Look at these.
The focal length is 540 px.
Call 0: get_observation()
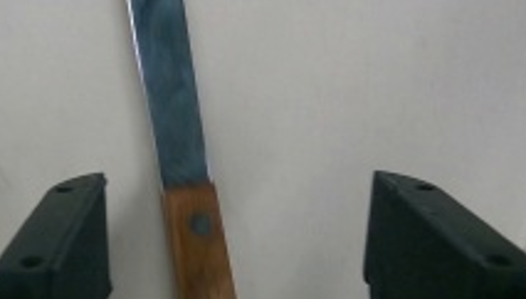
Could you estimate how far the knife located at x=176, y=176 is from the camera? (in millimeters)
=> 136 mm.
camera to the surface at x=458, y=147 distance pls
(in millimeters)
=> About 176 mm.
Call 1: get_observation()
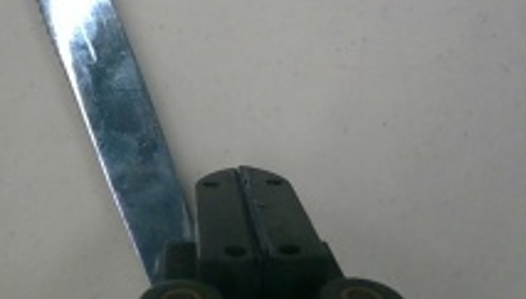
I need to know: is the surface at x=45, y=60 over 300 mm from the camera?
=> no
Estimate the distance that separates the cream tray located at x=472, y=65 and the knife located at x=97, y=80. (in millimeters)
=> The distance is about 86 mm.
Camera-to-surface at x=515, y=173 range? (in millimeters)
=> Around 131 mm.
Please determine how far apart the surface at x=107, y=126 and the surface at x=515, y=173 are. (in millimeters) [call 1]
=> roughly 93 mm
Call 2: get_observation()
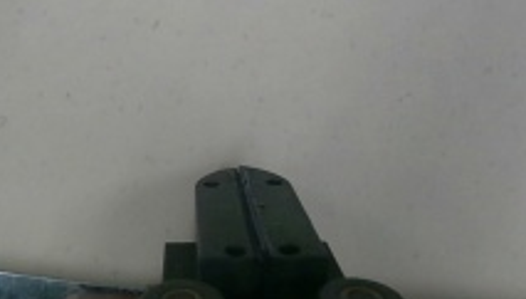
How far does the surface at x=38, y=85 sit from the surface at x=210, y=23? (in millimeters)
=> Around 37 mm.
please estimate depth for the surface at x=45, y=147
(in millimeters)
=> Looks like 103 mm.
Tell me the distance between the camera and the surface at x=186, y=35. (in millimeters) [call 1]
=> It's 121 mm away.
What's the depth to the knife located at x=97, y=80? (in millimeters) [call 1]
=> Roughly 116 mm from the viewpoint.
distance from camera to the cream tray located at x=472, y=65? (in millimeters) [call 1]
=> The cream tray located at x=472, y=65 sits about 132 mm away.
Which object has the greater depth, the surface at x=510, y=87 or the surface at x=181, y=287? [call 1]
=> Farther: the surface at x=510, y=87
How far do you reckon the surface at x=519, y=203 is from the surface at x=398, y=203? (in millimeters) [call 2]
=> It comes to 29 mm.
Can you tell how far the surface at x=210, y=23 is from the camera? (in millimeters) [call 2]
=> Roughly 110 mm.
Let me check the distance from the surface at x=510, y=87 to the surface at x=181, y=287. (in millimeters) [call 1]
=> 97 mm
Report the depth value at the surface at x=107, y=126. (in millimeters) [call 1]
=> Somewhere near 116 mm.
